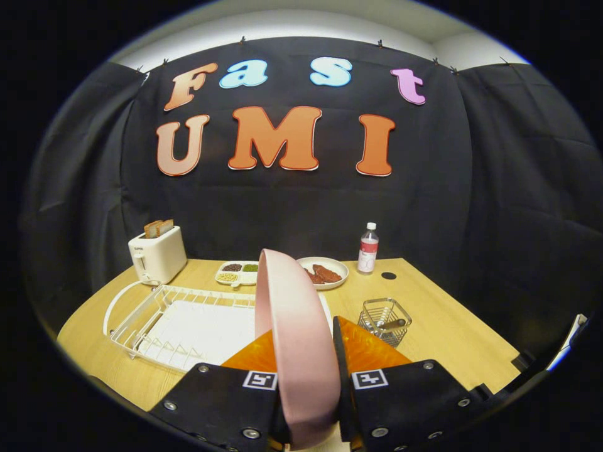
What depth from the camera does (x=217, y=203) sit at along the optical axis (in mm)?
797

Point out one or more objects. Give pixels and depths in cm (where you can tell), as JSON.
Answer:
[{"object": "wire basket", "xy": [385, 320]}, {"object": "pink plate", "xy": [293, 339], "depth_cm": 7.9}, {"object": "white wire dish rack", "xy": [157, 320]}, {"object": "divided snack tray", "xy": [237, 272], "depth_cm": 64.4}, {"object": "white toaster", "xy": [157, 253], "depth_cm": 49.4}, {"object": "bottle", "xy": [368, 248], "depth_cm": 63.9}]

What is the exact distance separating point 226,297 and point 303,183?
0.55m

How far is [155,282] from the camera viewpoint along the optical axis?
497 millimetres

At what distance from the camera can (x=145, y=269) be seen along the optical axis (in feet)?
1.56

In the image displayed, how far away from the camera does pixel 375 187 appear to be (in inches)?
30.86

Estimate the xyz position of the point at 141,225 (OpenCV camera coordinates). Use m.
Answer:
(-0.819, -0.017, 0.812)

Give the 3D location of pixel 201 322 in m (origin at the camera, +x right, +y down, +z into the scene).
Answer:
(-0.225, 0.239, 0.367)

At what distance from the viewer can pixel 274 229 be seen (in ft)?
2.70

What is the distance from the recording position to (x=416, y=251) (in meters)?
0.84

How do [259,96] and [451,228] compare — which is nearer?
[259,96]

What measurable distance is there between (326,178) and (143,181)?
2.876 ft

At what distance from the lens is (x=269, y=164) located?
76.1cm

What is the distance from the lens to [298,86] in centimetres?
68.0

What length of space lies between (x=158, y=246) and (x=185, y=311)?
0.24 meters

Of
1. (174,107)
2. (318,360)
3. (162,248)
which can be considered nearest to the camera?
(318,360)

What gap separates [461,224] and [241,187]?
101.2cm

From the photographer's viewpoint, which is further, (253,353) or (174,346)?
(174,346)
